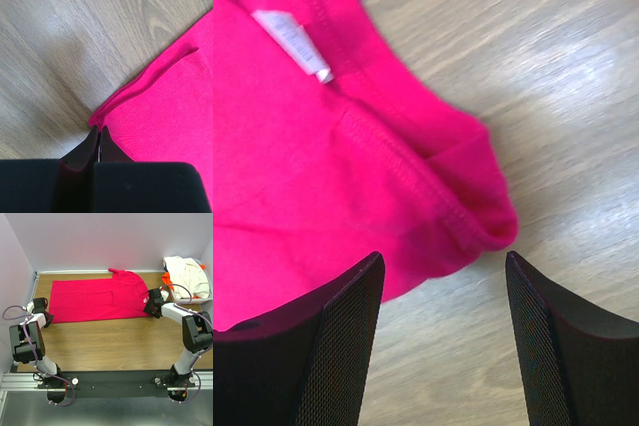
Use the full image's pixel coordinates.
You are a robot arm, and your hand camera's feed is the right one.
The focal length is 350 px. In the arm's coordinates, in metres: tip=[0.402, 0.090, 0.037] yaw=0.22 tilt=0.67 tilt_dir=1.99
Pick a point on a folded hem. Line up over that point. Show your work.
Folded hem: pixel (453, 210)
Going straight down, the gripper lands at: (448, 250)
Offset right in the image ≈ 0.003 m
Offset up in the image ≈ 0.021 m
Image right, in the arm's axes = (cos(yaw), sin(yaw)) = (cos(0.22), sin(0.22)) = (0.976, 0.218)
Image up, in the arm's axes = (-sin(yaw), cos(yaw)) = (-0.218, 0.976)
Move = offset right · image right + offset up · image up = 0.003 · (0.976, 0.218) + 0.021 · (-0.218, 0.976) = (-0.002, 0.021) m
Goal = tip + move = (0.402, 0.090) + (-0.002, 0.021) = (0.400, 0.111) m
Distance to move = √((-0.002)² + 0.021²) = 0.021 m
Already lined up (within 0.02 m)? 0.021 ≥ 0.02, so no
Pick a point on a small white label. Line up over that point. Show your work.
Small white label: pixel (294, 44)
Going straight down, the gripper lands at: (448, 250)
Offset right in the image ≈ -0.062 m
Offset up in the image ≈ 0.090 m
Image right, in the arm's axes = (cos(yaw), sin(yaw)) = (cos(0.22), sin(0.22)) = (0.976, 0.218)
Image up, in the arm's axes = (-sin(yaw), cos(yaw)) = (-0.218, 0.976)
Move = offset right · image right + offset up · image up = -0.062 · (0.976, 0.218) + 0.090 · (-0.218, 0.976) = (-0.080, 0.074) m
Goal = tip + move = (0.402, 0.090) + (-0.080, 0.074) = (0.322, 0.164) m
Distance to move = √((-0.080)² + 0.074²) = 0.109 m
Already lined up (within 0.02 m)? 0.109 ≥ 0.02, so no
